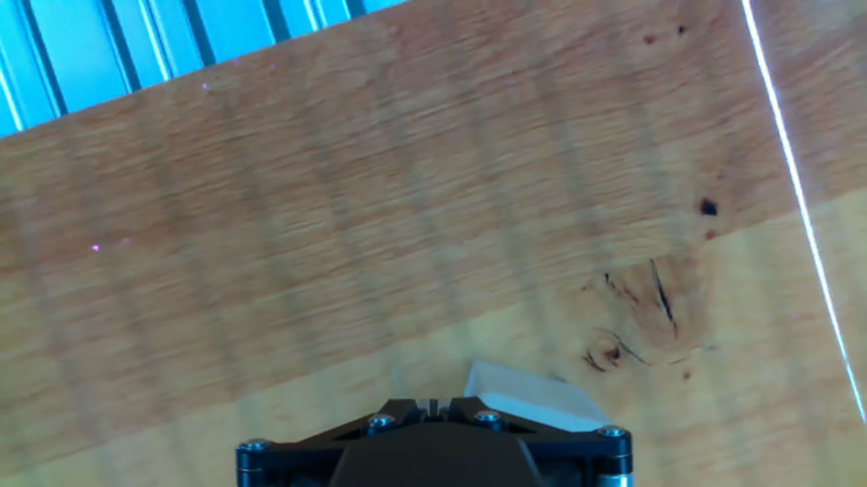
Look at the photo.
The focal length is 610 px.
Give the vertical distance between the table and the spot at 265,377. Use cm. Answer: Roughly 0.0 cm.
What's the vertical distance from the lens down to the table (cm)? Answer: Roughly 31.2 cm.
